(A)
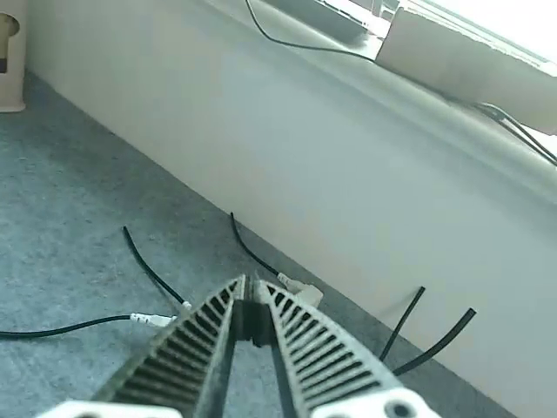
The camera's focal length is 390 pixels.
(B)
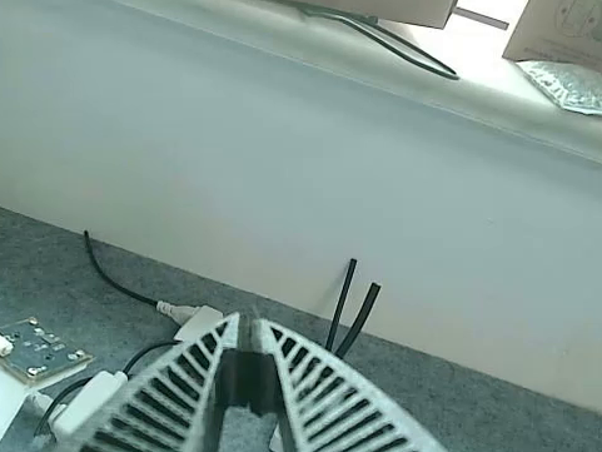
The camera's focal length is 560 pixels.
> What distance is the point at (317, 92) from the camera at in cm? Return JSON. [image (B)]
{"estimate_cm": 41.8}
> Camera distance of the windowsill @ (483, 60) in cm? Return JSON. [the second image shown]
{"estimate_cm": 40.4}
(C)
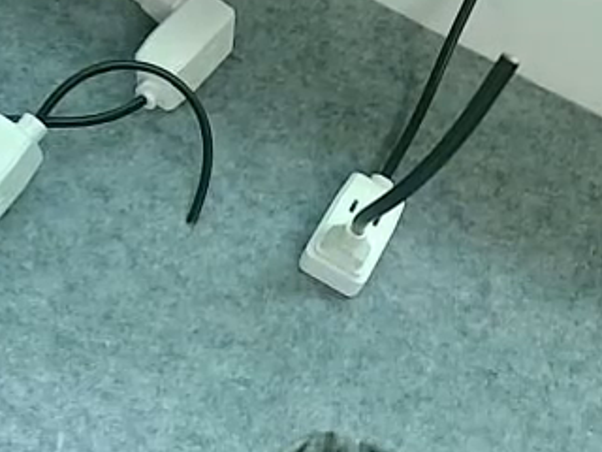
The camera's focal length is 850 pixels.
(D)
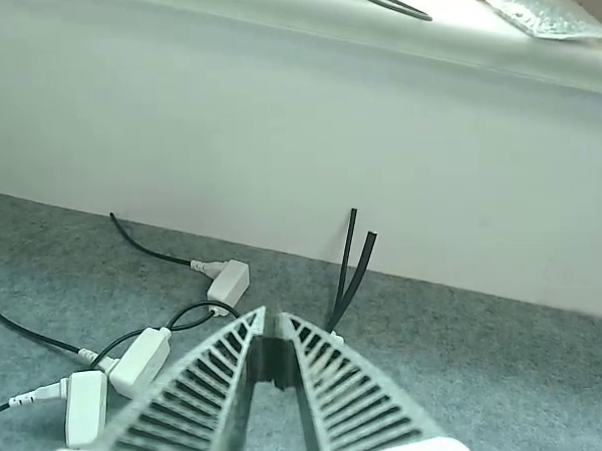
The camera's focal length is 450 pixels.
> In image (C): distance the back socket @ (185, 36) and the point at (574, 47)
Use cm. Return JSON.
{"estimate_cm": 18.4}
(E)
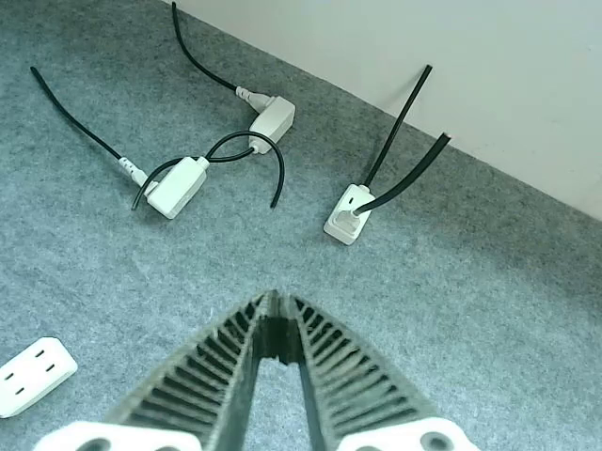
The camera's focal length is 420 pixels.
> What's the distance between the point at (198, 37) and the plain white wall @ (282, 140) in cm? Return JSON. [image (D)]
{"estimate_cm": 10.7}
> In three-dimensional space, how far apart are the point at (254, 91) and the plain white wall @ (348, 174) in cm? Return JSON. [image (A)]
{"estimate_cm": 14.5}
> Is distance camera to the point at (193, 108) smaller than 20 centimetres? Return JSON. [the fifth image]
{"estimate": false}
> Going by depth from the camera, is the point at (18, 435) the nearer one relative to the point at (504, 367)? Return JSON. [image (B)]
{"estimate": true}
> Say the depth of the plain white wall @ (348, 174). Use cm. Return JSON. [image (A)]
{"estimate_cm": 44.2}
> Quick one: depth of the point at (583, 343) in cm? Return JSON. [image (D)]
{"estimate_cm": 44.5}
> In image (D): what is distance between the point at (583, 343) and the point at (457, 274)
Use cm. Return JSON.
{"estimate_cm": 13.7}
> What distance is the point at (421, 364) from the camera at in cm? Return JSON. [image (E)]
{"estimate_cm": 35.9}
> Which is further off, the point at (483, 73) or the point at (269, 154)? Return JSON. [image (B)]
{"estimate": "point at (269, 154)"}
